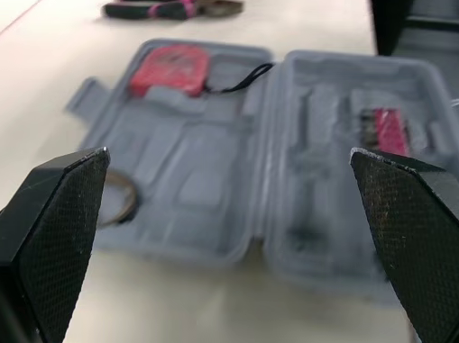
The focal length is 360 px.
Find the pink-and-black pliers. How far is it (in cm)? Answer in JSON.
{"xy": [171, 5], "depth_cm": 38.6}
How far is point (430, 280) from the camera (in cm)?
6.7
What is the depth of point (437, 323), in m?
0.07
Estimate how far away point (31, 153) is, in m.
0.26
